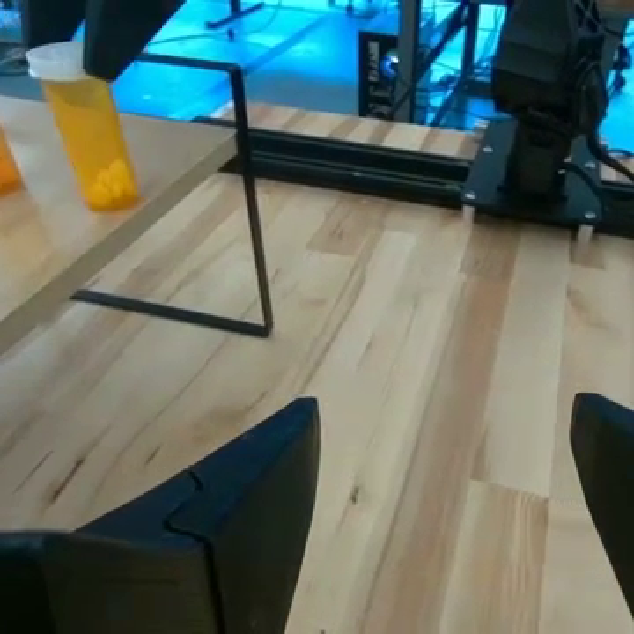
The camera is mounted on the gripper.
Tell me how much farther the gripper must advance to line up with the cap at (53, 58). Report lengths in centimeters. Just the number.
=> 13
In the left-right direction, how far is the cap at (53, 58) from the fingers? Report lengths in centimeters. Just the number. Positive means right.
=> -13
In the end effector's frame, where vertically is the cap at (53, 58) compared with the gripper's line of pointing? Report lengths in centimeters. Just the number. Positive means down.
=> -8
